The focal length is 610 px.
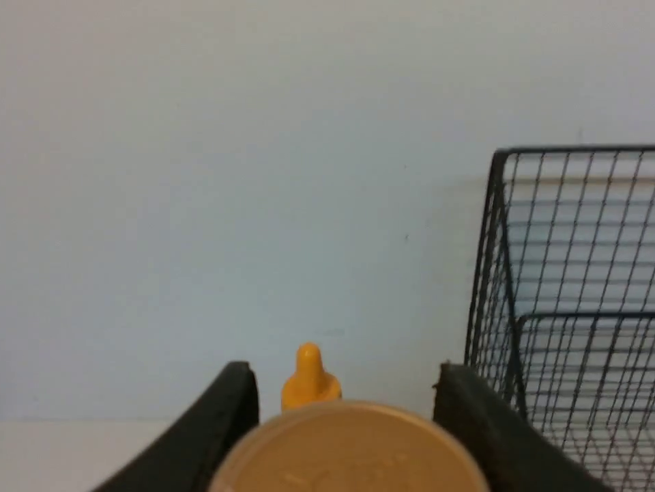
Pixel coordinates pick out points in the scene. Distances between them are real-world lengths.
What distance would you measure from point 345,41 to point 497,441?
29.7 cm

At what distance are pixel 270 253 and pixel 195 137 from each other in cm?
9.1

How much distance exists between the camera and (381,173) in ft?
1.26

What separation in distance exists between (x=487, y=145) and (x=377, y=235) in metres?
0.09

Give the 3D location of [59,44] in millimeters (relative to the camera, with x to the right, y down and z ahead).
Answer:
(-150, -113, 351)

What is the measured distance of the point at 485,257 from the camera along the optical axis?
382 millimetres

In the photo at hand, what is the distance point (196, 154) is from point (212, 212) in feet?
0.13

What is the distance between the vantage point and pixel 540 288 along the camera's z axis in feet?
1.39

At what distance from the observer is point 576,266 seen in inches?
16.36

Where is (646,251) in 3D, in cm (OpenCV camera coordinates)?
(21.2, 0.4, 40.8)

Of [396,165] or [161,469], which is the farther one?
[396,165]

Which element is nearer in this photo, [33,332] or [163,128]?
[163,128]

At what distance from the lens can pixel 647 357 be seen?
0.45m

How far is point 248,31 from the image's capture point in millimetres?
344

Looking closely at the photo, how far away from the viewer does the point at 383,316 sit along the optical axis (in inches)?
17.36

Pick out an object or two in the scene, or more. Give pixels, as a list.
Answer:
- tan cap (347, 454)

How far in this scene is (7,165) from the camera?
390 millimetres

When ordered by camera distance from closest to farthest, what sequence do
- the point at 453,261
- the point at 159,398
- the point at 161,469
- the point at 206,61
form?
the point at 161,469, the point at 206,61, the point at 453,261, the point at 159,398
